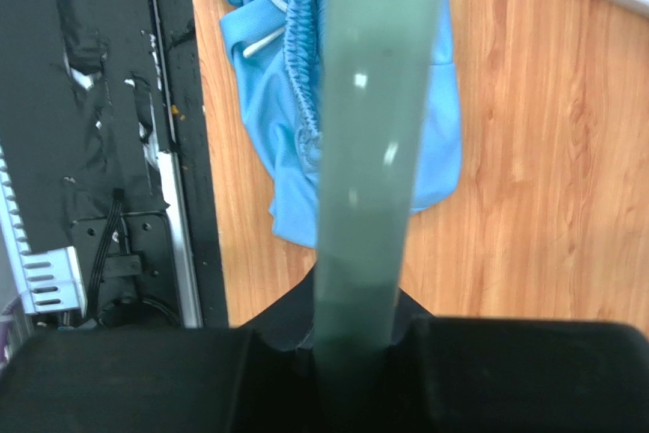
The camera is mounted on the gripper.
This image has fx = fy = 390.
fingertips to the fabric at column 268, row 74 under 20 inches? Yes.
